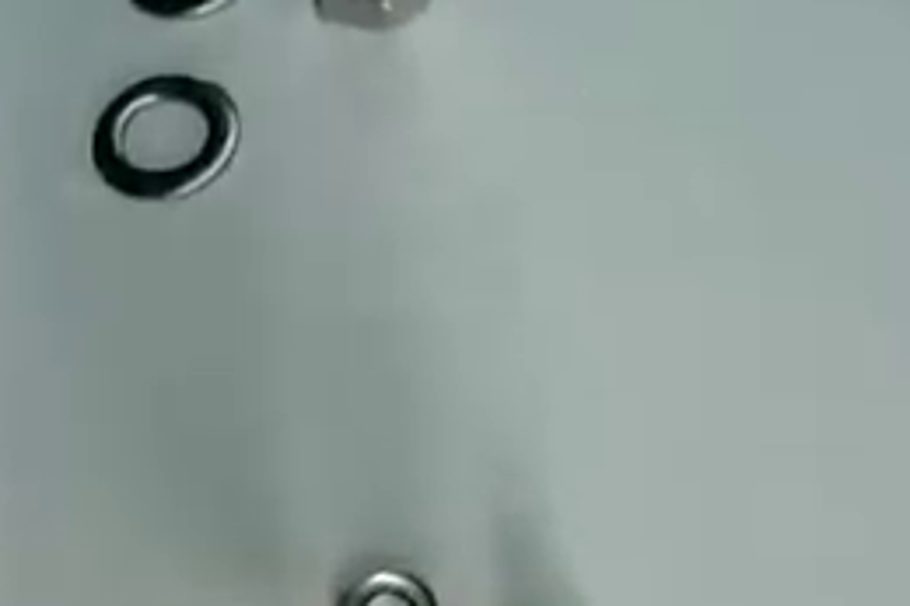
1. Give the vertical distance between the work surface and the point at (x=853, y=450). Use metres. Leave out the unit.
0.000
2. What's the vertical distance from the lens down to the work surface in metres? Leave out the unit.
0.142
